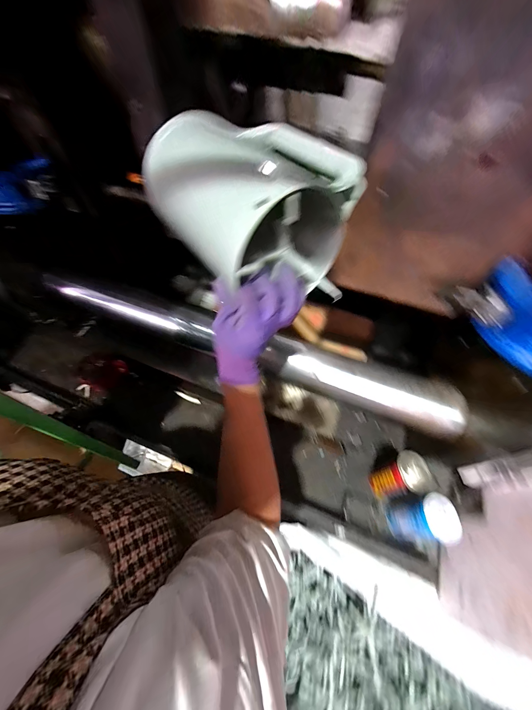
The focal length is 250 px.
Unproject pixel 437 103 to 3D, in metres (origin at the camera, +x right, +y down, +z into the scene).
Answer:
(0.212, -0.310, 0.313)

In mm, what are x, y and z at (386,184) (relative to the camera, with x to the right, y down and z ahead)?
(187, -263, 392)

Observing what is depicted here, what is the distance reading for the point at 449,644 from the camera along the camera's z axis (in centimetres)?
53.2

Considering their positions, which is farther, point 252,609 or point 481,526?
point 481,526

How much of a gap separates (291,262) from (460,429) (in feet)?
1.616

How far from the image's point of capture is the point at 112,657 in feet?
0.444

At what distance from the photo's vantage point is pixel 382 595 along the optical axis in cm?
59.0

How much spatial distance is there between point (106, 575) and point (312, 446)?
0.610m

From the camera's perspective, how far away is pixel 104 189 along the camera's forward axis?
0.652 m

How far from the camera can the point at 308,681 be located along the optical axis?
0.547m

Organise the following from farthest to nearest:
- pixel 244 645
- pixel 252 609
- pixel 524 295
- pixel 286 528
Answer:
1. pixel 286 528
2. pixel 524 295
3. pixel 252 609
4. pixel 244 645

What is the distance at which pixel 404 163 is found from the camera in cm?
36.8

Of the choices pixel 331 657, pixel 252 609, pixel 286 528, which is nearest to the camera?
pixel 252 609

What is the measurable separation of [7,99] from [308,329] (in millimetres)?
1087

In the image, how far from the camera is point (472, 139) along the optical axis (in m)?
0.321

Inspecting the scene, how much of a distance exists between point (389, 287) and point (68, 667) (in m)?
0.633

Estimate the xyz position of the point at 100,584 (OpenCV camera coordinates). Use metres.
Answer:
(-0.113, 0.156, 0.172)

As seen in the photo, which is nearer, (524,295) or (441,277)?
(524,295)

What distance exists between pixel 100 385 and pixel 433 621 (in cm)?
104.3

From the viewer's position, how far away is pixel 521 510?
17.45 inches

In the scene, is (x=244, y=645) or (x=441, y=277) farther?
(x=441, y=277)

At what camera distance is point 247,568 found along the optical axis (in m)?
0.229

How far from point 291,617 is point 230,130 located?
101.9 centimetres
